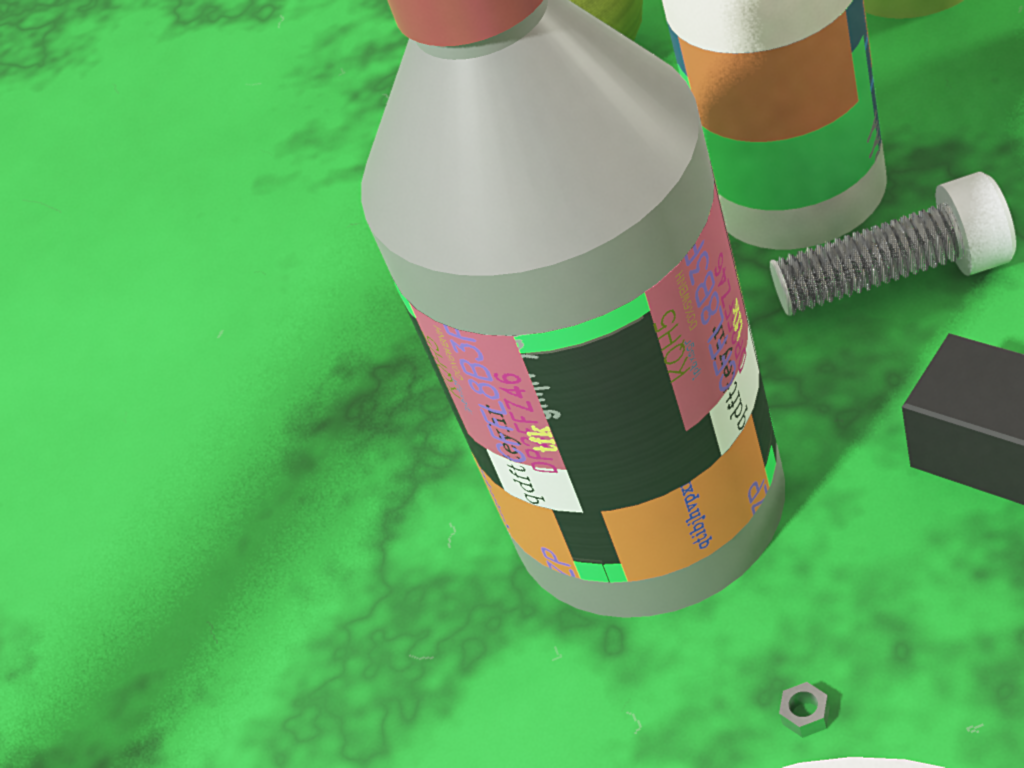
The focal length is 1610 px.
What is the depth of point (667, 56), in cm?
52.2
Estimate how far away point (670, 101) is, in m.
0.309
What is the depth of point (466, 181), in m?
0.296
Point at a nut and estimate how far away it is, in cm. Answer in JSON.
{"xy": [803, 697], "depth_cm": 35.3}
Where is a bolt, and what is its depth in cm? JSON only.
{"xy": [904, 246], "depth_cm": 41.5}
